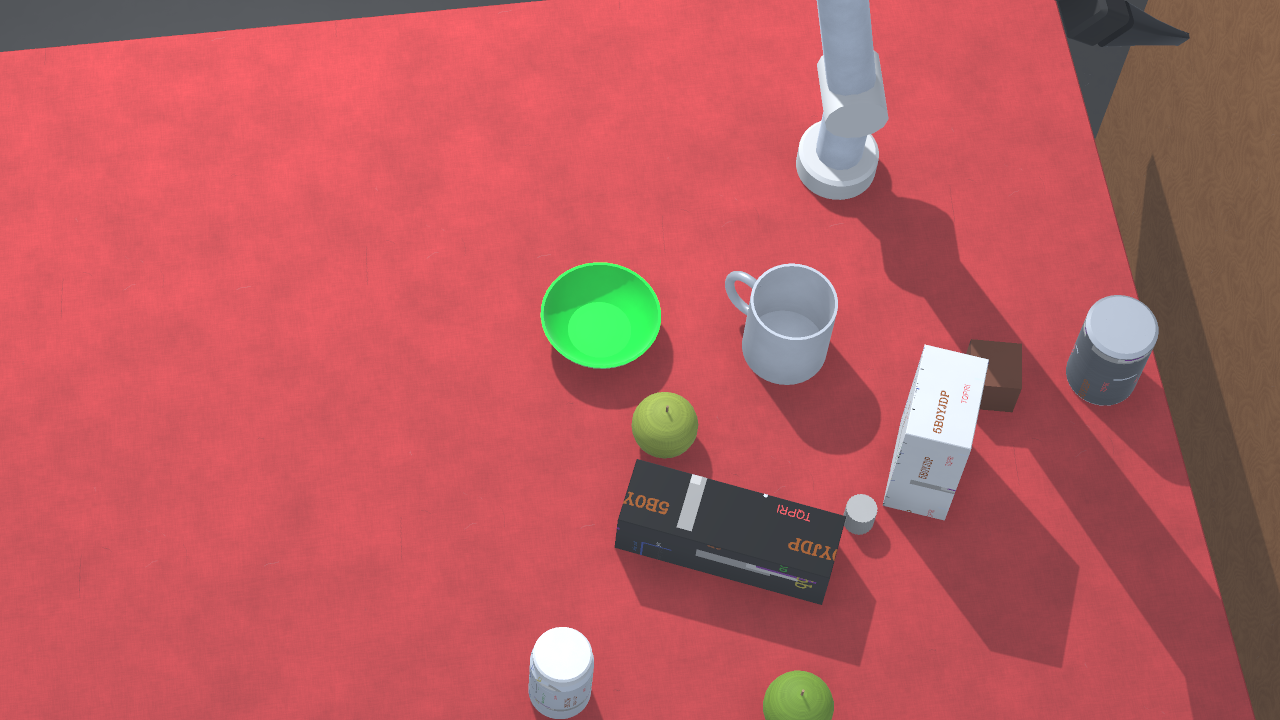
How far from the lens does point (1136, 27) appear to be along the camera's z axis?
2.570 m

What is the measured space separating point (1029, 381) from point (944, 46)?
0.424 m

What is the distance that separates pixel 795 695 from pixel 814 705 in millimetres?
20

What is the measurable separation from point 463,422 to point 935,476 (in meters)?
0.483

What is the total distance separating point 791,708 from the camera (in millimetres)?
2540

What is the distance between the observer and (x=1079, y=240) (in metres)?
2.874

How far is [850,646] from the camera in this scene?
2637 millimetres

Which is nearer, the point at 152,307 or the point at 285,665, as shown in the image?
the point at 285,665

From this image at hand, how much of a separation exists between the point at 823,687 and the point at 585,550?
0.283 meters

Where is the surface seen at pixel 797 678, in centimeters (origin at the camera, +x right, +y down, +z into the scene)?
(15.0, 30.3, 255.5)

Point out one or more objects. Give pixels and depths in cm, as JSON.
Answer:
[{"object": "box", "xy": [729, 531], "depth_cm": 261.5}, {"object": "mug", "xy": [786, 321], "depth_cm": 280.1}]

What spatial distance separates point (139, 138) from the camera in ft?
9.406

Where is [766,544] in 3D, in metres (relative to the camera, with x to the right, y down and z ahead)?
(0.123, 0.180, 2.610)

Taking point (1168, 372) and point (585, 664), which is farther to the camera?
point (1168, 372)

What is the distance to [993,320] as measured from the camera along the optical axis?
2.821m

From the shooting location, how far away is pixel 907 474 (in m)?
2.639

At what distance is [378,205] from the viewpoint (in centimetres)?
284.5
